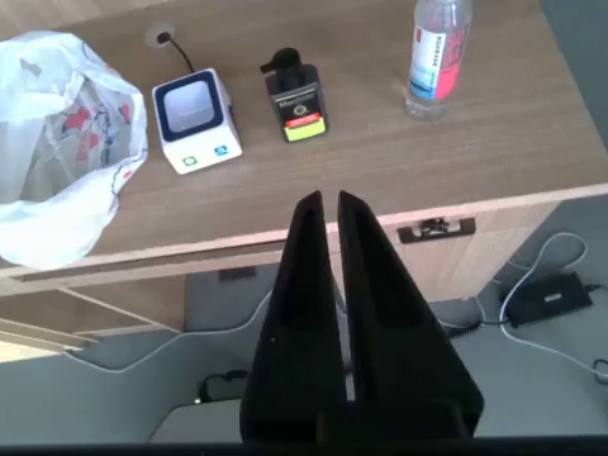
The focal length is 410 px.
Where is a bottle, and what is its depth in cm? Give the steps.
Pixel: (431, 74)
Edges: (411, 56), (460, 61)
Apparent size = sqrt((460 - 411)^2 + (61 - 56)^2) = 49 px
Physical size: about 5.3 cm
Distance = focal length * physical size / apparent size = 410 * 5.3 / 49 = 44.3 cm
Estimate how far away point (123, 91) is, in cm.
54.4
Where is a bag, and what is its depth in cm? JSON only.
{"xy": [48, 134], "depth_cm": 65.0}
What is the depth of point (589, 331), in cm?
104.9
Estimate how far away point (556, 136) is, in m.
0.495
